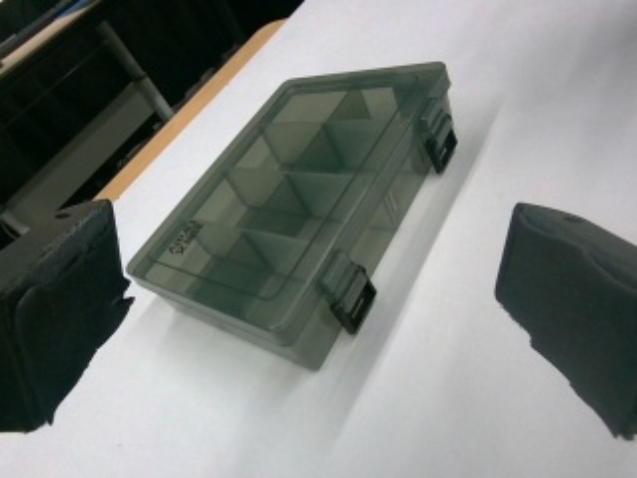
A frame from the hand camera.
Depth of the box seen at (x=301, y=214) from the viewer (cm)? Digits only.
28
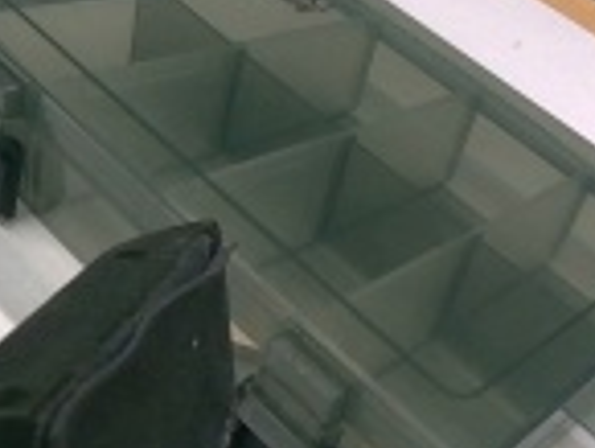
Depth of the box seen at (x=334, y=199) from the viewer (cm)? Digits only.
27
